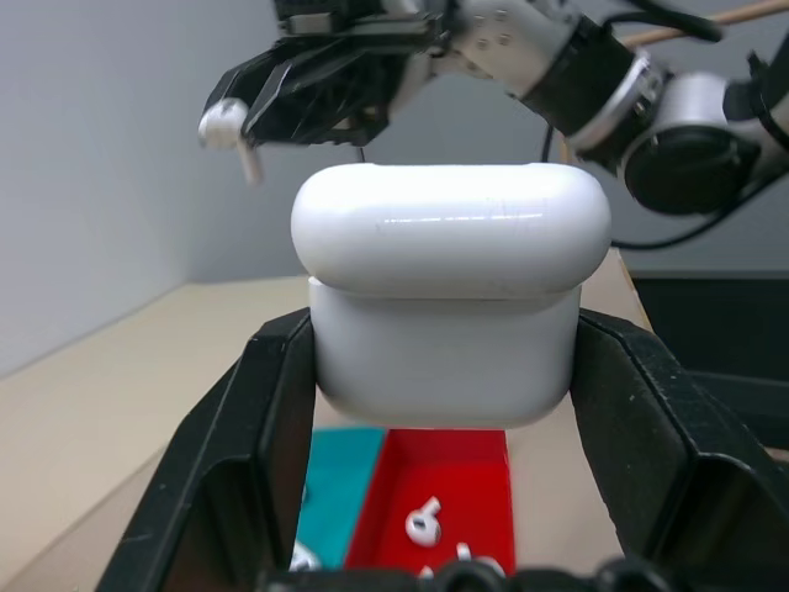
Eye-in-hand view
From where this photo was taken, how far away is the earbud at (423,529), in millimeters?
249 mm
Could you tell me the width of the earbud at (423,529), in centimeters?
1.7 cm
